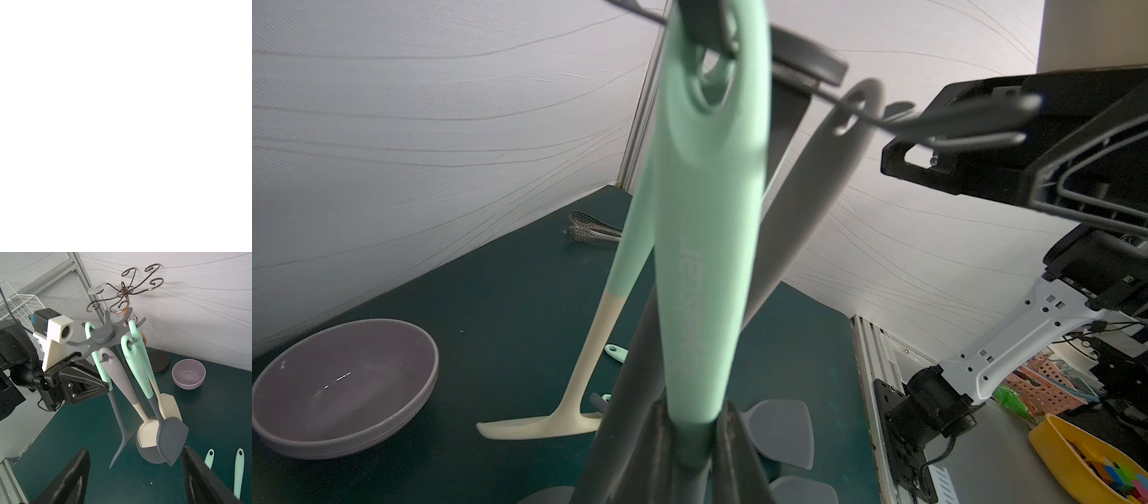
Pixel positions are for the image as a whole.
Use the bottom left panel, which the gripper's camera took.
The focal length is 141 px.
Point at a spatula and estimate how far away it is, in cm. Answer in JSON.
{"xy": [95, 356], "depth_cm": 20.0}
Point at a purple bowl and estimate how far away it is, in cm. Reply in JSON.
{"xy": [188, 374], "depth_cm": 56.4}
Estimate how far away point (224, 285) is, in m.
0.399
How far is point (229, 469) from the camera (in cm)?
38.5
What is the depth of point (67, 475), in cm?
7.6
